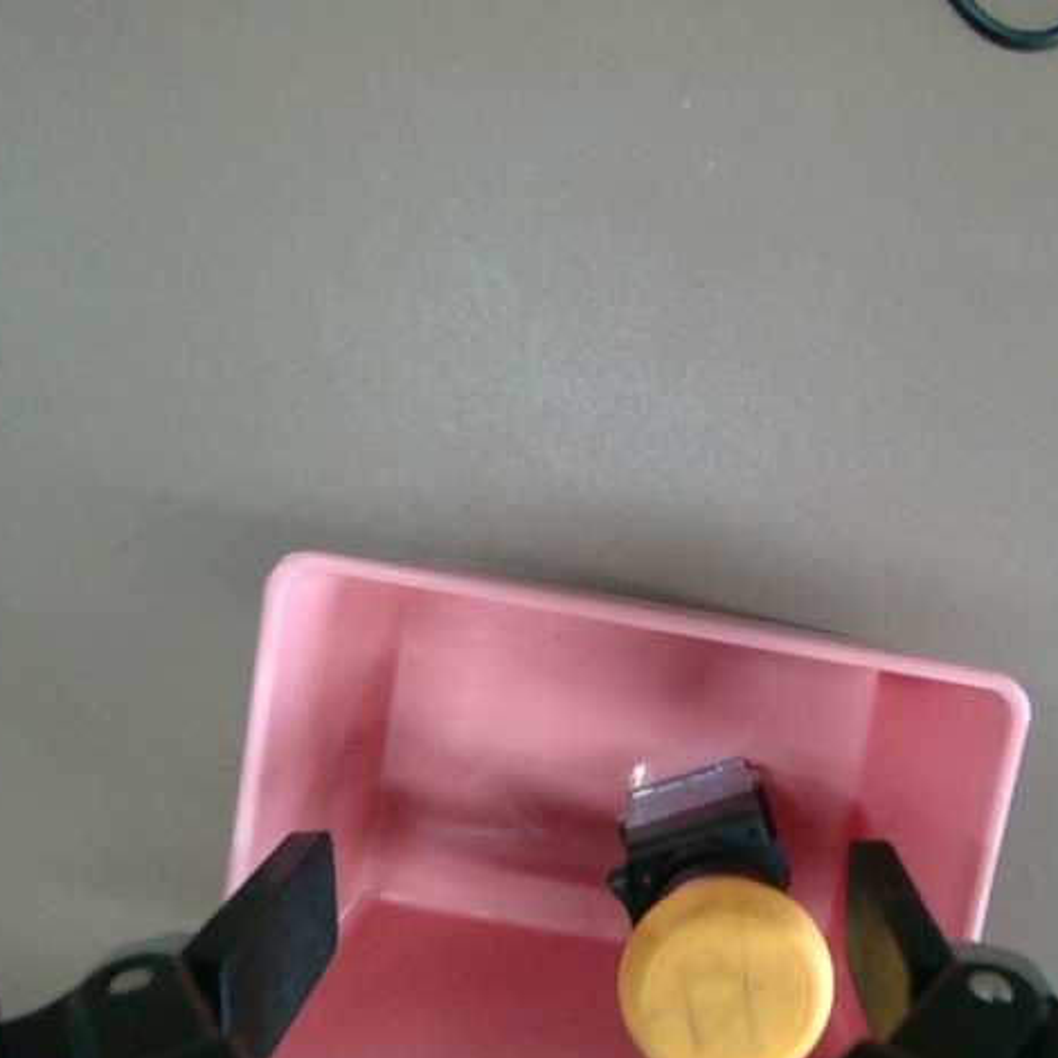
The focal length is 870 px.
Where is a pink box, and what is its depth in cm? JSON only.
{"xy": [458, 721], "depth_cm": 23.1}
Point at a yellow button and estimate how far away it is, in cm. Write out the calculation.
Location: (728, 980)
Edge pixels: (620, 978), (831, 978)
Span in the image = 831 − 620 = 211 px
Real span ≈ 3.8 cm
Depth = focal length × real span ÷ span in the image = 870 × 3.8 ÷ 211 = 15.7 cm
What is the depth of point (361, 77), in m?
0.221
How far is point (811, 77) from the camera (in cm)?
22.3
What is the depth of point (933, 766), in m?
0.193
